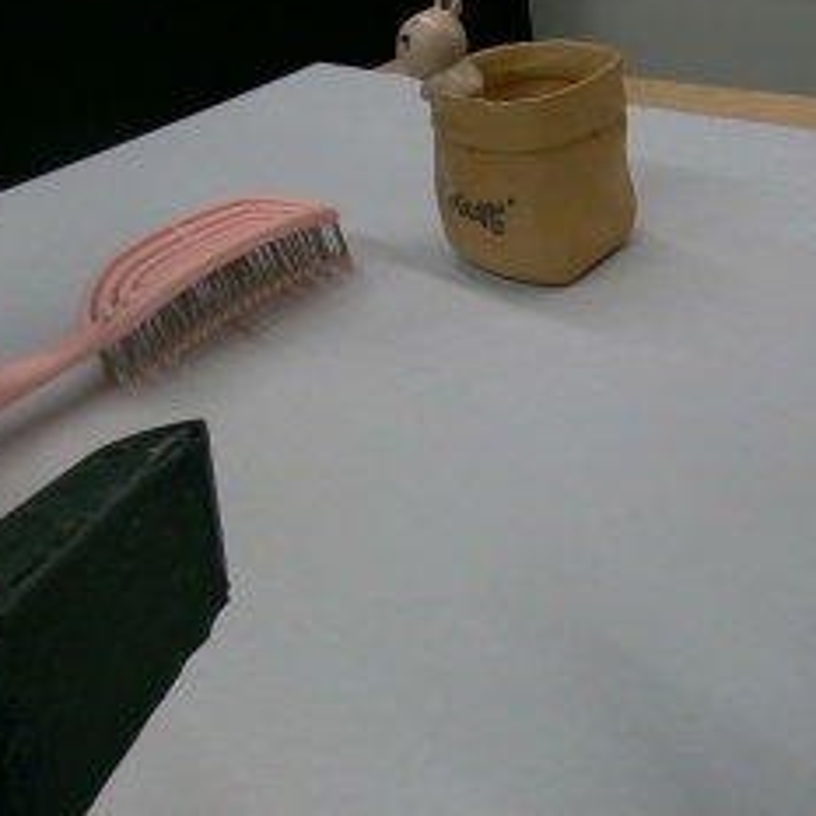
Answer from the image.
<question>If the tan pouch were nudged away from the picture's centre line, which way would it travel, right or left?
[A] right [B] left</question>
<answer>A</answer>
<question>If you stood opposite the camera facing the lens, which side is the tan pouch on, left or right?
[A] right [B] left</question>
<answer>B</answer>
